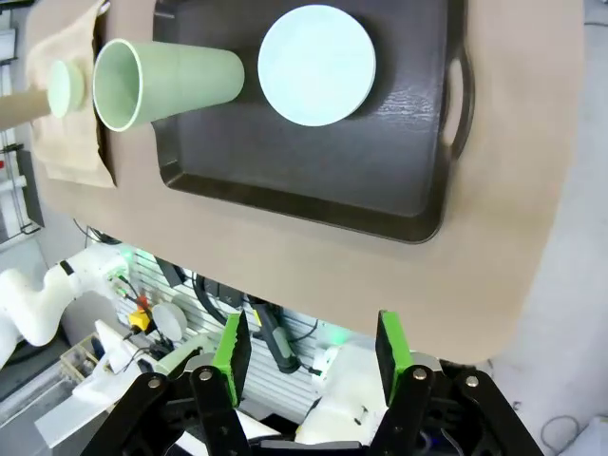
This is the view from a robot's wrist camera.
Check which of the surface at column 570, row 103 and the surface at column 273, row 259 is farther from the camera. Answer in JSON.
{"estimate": "surface at column 273, row 259"}

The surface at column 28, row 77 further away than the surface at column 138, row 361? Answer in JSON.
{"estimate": false}

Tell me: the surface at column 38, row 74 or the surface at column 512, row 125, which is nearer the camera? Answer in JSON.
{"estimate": "surface at column 512, row 125"}

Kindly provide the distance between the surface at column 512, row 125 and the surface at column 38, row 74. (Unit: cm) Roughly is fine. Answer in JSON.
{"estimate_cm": 98}

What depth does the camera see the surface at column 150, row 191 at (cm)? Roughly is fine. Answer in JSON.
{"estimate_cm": 54}

